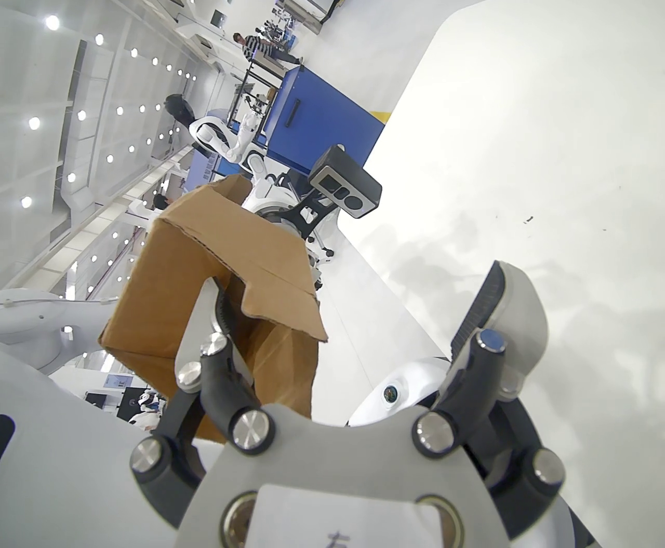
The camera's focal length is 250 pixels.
Estimate the camera's range to the spot at pixel (230, 256). Answer in centimeters. Tell me briefly.
Looks like 11.0 cm.
Which is further into the scene, the spot at pixel (492, 296) or the spot at pixel (344, 346)? Answer in a sentence.
The spot at pixel (344, 346) is deeper.
The spot at pixel (471, 371) is how far from the camera? Answer in centimeters. Tell me briefly.
Maybe 6.5 cm.
am i right that the spot at pixel (204, 41) is further from camera than the spot at pixel (362, 286)
Return a boolean.
True
Give the depth of the spot at pixel (516, 164) relative to the camera. Answer in centimeters. Answer in a sentence.
Its depth is about 34.7 cm.
What's the spatial distance between the spot at pixel (492, 296) and the spot at pixel (230, 256)? Answer in centimeters. Answer in a sentence.
They're about 10.4 cm apart.
How far is the spot at pixel (344, 346) away from the spot at pixel (362, 286)? Answer in centimeters. Answer in a sentence.
I get 40.2 cm.
how far is the spot at pixel (516, 164) from the spot at pixel (471, 371) in real life
Answer in centimeters. Answer in a sentence.
My estimate is 39.2 cm.
